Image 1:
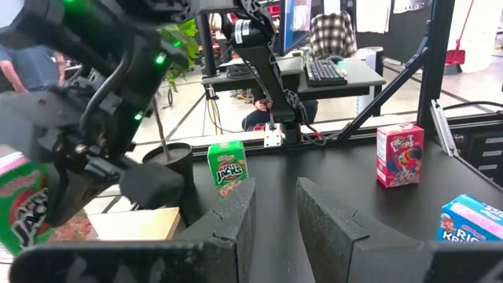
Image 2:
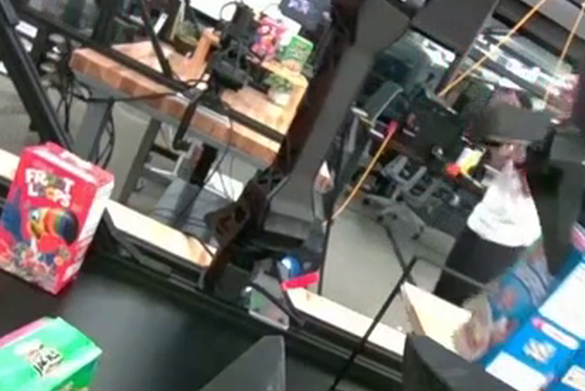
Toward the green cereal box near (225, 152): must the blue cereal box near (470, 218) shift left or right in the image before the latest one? Left.
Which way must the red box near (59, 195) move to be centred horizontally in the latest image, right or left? Right.
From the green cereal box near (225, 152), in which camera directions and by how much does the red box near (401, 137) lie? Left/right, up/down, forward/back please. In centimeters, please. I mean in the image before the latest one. Right: 34.0 centimeters, then up: 3.0 centimeters, then back: 4.3 centimeters.
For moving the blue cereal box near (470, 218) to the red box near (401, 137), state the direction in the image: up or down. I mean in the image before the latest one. Up.
